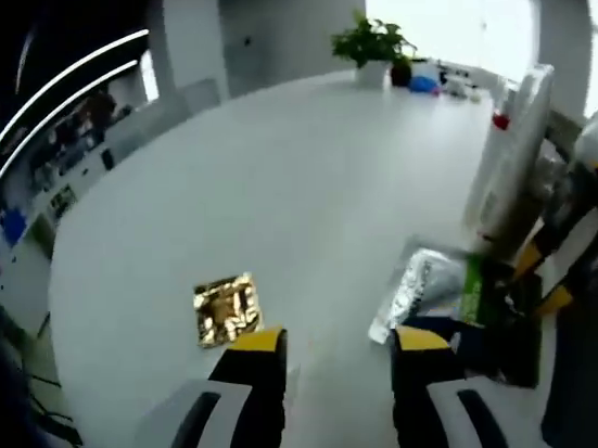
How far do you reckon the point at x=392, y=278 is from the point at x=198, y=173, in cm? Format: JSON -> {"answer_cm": 37.3}
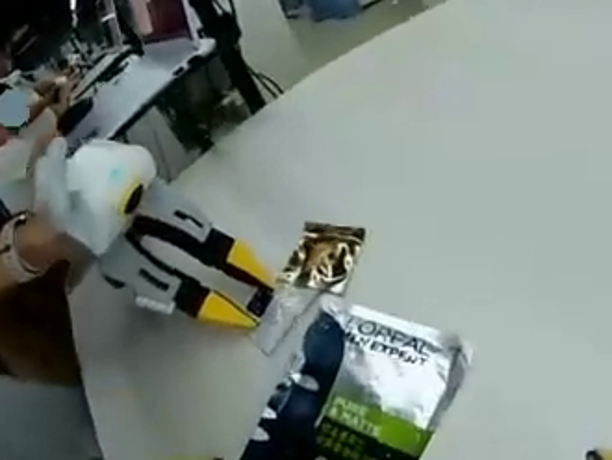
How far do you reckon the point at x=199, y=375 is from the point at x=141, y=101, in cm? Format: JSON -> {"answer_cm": 36.7}
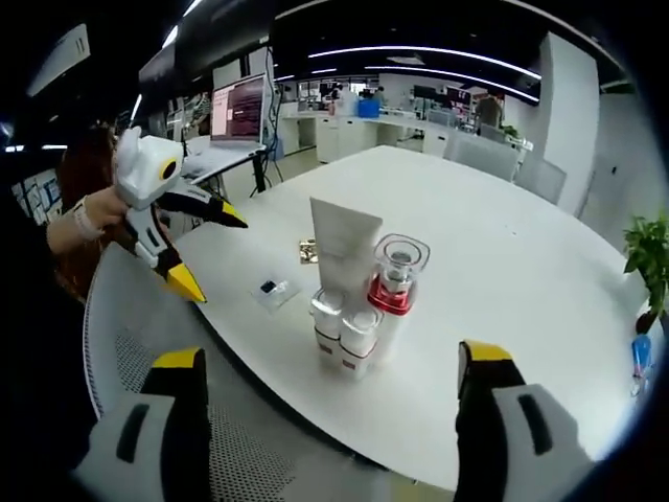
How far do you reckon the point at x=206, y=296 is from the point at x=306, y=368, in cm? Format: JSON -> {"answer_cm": 21.3}
